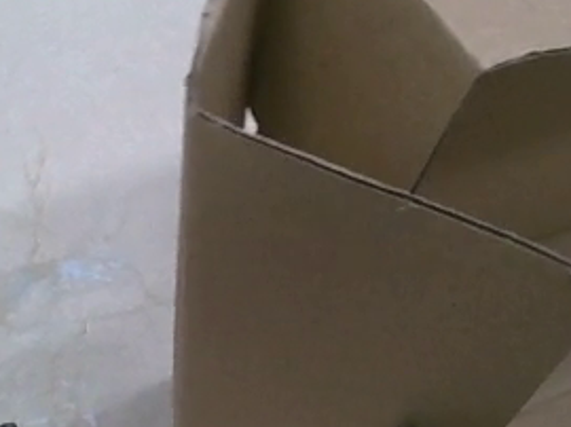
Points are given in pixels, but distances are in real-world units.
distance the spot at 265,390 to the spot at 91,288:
14.8 cm
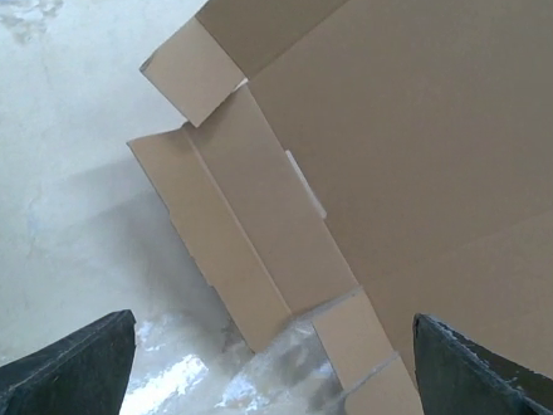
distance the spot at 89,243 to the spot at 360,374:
23.5 cm
